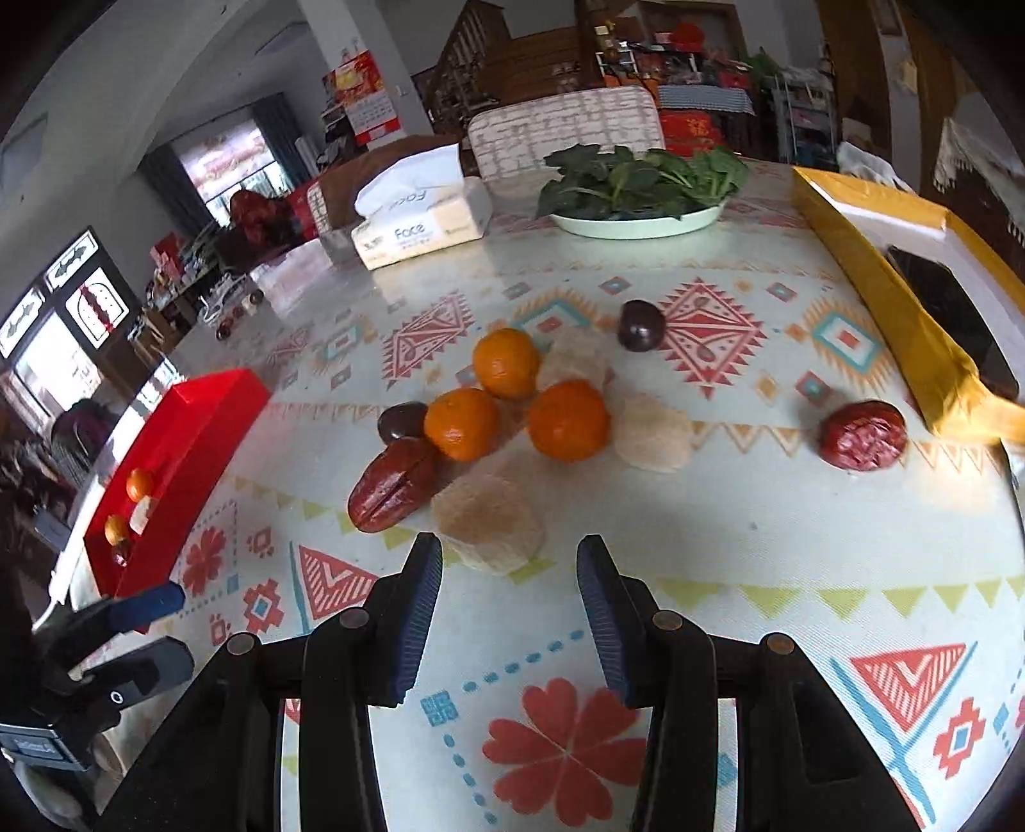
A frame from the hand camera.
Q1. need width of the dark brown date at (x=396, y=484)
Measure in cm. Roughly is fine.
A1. 3

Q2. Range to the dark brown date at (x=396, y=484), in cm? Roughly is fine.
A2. 15

